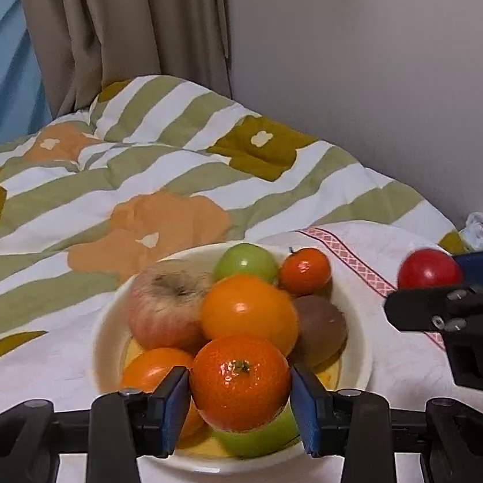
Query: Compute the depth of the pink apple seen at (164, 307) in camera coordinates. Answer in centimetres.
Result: 27.2 centimetres
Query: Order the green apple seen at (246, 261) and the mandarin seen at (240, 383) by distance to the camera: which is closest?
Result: The mandarin
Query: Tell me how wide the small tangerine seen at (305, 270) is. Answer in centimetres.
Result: 3.8 centimetres
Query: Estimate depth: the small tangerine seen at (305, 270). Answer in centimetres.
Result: 30.9 centimetres
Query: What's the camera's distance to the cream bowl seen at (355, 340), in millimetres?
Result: 294 millimetres
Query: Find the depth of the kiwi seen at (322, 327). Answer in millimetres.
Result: 289 millimetres
